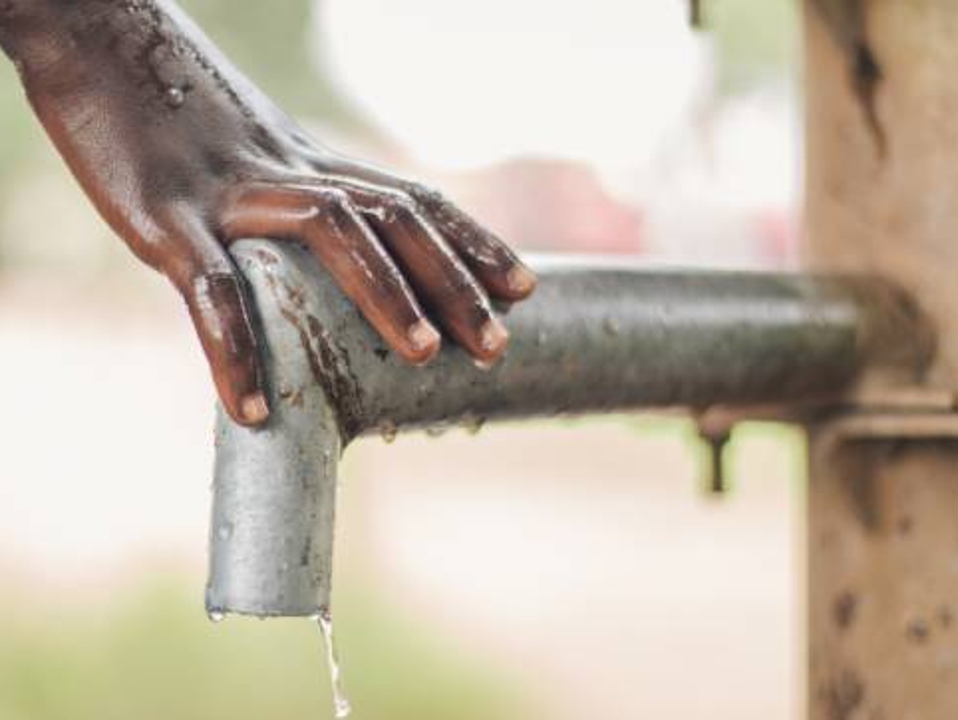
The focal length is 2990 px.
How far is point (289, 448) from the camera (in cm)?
104.4
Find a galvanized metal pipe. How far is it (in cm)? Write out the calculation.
Pixel: (533, 378)
Opposite edges: (217, 462), (897, 295)
Span in the image = √((897 − 217)² + (462 − 295)²) = 700 px
Actual span ≈ 26.0 cm
Depth = focal length × actual span ÷ span in the image = 2990 × 26.0 ÷ 700 = 111.1 cm
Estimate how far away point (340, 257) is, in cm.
104.6
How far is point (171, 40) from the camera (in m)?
1.16
